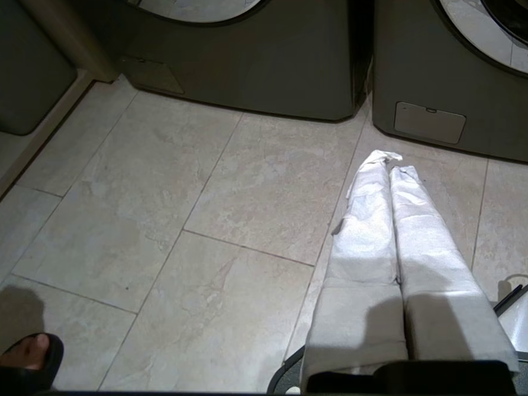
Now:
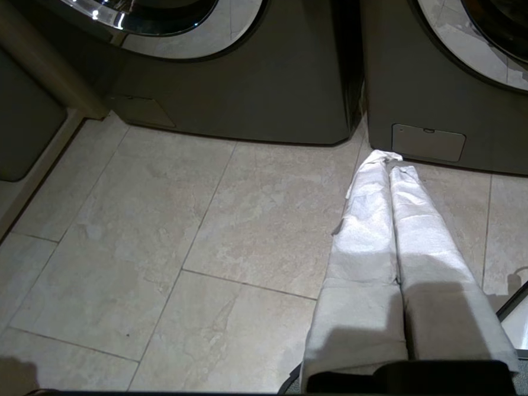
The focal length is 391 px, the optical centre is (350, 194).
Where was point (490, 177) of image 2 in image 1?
[487, 161]
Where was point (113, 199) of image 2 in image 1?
[118, 160]
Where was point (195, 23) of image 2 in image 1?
out of view
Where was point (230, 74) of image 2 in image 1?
[243, 41]
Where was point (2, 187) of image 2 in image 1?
[9, 141]
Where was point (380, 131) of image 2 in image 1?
[383, 110]
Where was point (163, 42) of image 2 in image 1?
[178, 7]
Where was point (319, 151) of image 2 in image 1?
[323, 126]
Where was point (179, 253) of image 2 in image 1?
[181, 214]
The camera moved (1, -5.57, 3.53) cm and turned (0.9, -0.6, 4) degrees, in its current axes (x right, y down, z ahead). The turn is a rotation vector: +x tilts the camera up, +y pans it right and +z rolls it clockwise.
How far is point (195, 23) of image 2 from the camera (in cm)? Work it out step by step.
Match in image 1: out of view, so can't triangulate
Estimated depth: about 81.0 cm
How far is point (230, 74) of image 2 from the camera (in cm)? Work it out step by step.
Match in image 1: (243, 41)
Lens distortion: small
Without the rotation = (243, 41) rotated by (-0.9, 0.6, -4) degrees = (238, 56)
Disparity in y = 56 - 74 = -18 px
Pixels from centre = 56 - 194 = -138 px
Depth = (focal length * move down - pixels from centre * move ahead) / disparity = (391 * (-5.57) - (-138) * 3.53) / (-18) = (-2177.87 - (-487.14)) / (-18) = -1690.73 / (-18) = 93.9 cm
